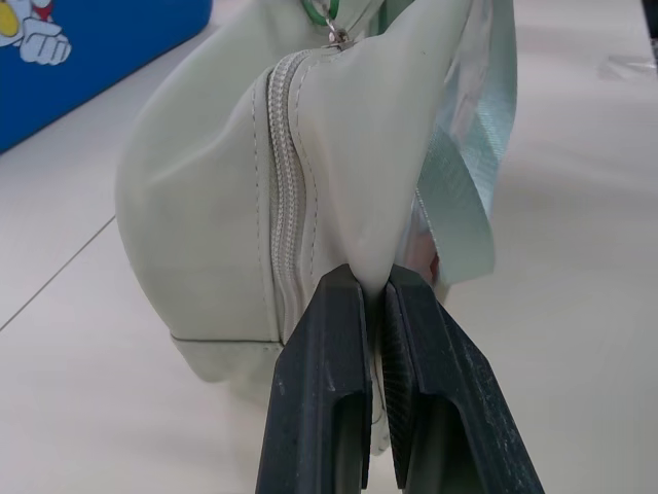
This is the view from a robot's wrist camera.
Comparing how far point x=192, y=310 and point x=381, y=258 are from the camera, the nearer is point x=381, y=258.
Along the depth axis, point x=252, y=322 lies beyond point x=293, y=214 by 2.2 centimeters.
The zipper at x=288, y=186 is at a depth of 9.8 centimeters.
